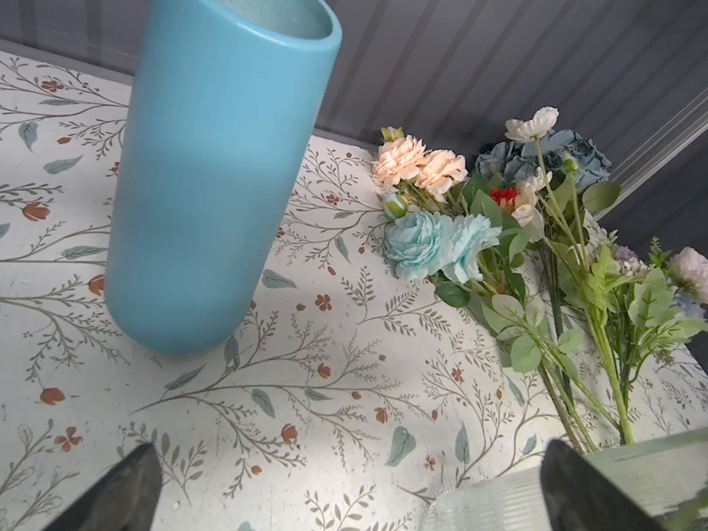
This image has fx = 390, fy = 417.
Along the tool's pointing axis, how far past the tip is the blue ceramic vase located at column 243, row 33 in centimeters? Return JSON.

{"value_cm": 8.4}

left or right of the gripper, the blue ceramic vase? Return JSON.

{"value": "left"}

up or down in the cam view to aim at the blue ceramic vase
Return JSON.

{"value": "up"}

